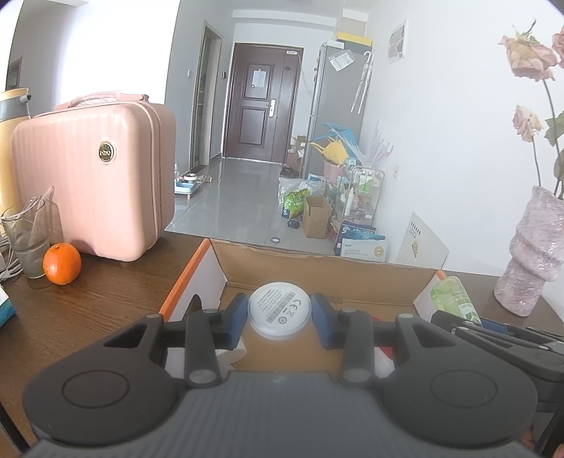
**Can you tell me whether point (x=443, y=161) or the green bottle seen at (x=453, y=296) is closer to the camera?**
green bottle seen at (x=453, y=296)

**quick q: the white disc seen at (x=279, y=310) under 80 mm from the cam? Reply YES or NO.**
NO

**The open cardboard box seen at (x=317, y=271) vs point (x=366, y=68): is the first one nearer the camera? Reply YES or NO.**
YES

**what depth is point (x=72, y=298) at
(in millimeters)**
272

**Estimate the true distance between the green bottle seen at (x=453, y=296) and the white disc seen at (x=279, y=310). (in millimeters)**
155

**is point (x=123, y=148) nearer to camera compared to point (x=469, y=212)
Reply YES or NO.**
YES

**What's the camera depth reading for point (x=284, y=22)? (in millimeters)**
3325

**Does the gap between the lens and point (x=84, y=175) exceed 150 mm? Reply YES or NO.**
YES

